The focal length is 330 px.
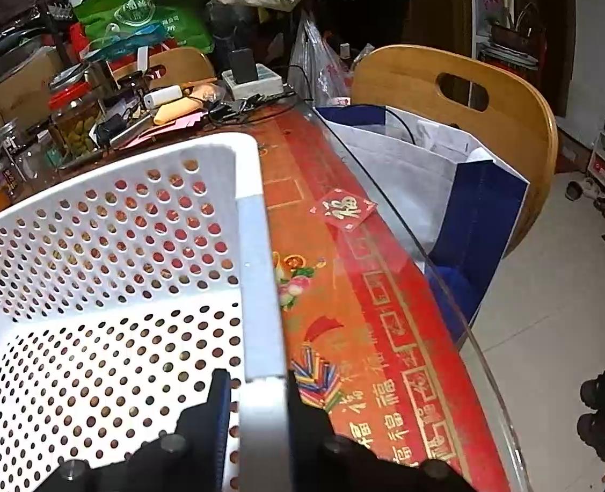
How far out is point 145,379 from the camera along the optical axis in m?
0.190

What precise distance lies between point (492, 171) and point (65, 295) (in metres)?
0.508

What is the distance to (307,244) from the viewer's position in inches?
11.37

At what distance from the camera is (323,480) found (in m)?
0.064

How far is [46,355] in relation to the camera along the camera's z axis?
0.203 metres

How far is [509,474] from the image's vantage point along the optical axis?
138 mm

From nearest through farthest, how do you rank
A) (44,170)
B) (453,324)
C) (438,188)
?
1. (453,324)
2. (438,188)
3. (44,170)

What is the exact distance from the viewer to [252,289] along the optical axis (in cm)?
8.9

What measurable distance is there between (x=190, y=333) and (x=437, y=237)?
38.4cm

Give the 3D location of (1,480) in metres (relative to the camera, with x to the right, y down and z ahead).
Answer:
(-0.224, 0.172, 0.120)

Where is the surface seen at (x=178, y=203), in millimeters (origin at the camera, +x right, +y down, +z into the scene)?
(-74, -27, 190)

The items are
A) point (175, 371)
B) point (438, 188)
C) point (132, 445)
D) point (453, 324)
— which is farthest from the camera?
point (438, 188)

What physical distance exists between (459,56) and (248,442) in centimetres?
57.8

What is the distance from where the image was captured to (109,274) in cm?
21.5

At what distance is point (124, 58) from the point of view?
833 mm

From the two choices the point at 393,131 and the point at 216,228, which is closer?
the point at 216,228

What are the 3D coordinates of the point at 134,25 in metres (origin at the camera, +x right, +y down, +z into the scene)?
(-0.473, -0.715, 0.763)

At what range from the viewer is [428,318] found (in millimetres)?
226

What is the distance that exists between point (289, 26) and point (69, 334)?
32.70 inches

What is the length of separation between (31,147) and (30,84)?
52.9 cm

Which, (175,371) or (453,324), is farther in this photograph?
(453,324)

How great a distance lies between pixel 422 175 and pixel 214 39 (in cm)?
88.3
